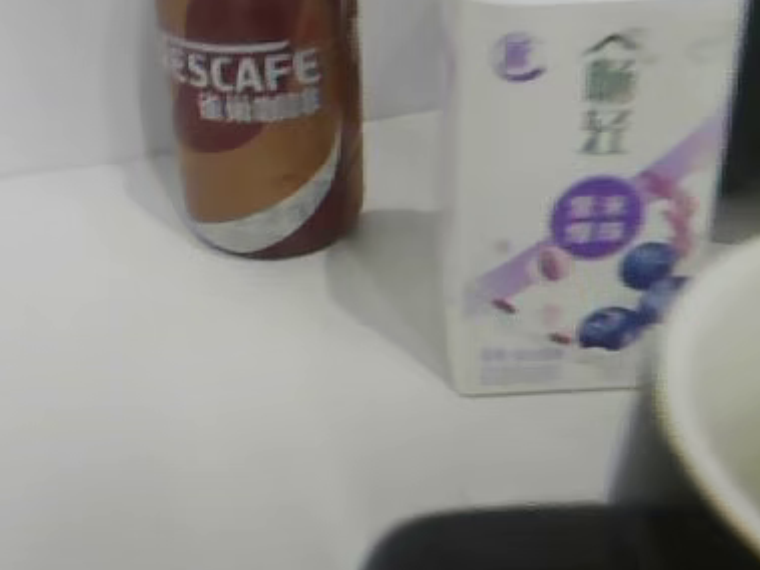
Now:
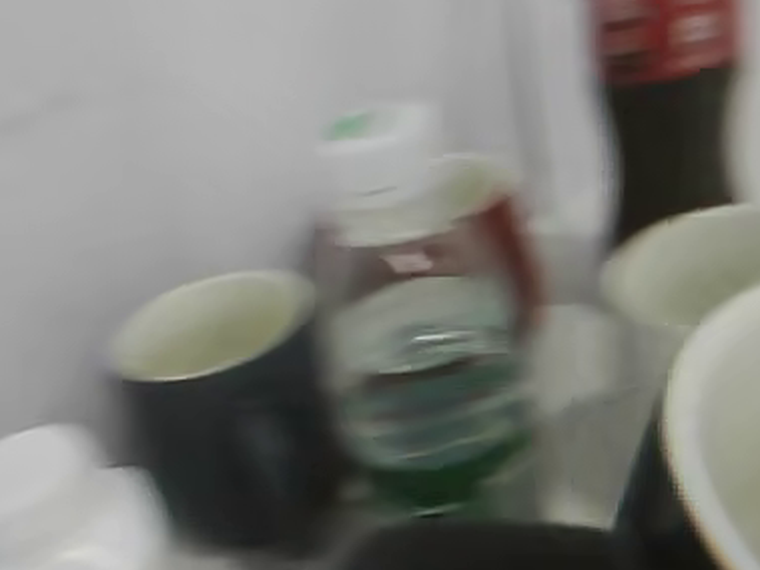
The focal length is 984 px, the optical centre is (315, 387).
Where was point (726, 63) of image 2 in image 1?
out of view
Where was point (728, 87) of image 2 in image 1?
out of view
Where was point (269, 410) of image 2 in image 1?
out of view
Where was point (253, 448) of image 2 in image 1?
out of view
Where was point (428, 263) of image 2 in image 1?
out of view
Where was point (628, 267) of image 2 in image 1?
out of view
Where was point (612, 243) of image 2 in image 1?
out of view
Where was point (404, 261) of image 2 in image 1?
out of view
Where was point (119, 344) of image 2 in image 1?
out of view
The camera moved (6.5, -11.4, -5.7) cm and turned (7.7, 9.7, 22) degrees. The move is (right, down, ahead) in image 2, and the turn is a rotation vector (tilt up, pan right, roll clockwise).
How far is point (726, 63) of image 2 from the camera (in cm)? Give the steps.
In image 1: out of view, so can't triangulate
Depth ≈ 40.0 cm
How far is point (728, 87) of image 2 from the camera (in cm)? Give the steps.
In image 1: out of view, so can't triangulate
Depth ≈ 40.9 cm
